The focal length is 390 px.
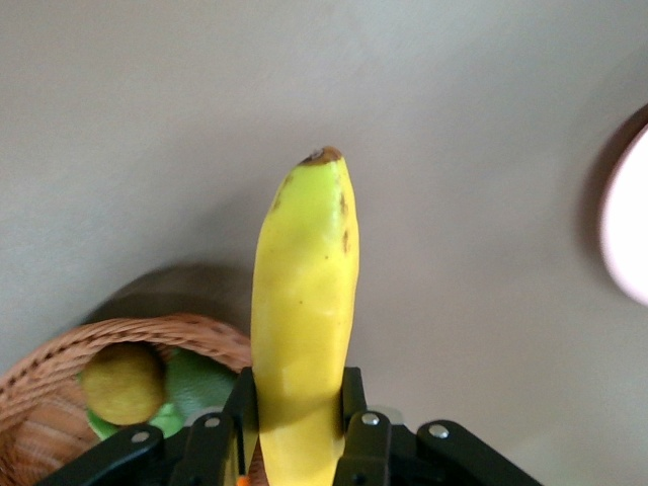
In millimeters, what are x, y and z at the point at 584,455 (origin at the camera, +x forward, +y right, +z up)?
(426, 283, -231)

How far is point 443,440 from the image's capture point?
10.3 cm

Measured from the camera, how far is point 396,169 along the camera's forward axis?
1.020 ft

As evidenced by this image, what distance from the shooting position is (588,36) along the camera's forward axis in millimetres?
286

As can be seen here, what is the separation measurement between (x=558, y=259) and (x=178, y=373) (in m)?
0.330

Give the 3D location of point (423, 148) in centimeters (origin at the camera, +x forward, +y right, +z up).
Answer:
(30.6, 7.6, 7.5)

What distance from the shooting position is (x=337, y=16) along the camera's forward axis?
0.892ft

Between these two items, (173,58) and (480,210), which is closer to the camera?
(173,58)

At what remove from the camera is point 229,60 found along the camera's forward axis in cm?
27.7

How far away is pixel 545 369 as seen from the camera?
1.260ft

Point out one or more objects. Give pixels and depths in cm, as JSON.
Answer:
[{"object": "pink plate", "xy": [628, 228], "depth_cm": 32.5}]

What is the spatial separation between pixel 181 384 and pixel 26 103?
0.759ft

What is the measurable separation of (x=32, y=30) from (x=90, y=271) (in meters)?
0.178

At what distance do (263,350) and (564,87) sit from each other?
0.302 m

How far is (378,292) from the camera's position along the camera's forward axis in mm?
346

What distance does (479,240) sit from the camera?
335mm

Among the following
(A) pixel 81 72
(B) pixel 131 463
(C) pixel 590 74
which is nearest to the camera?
(B) pixel 131 463

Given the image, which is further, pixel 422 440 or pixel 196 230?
pixel 196 230
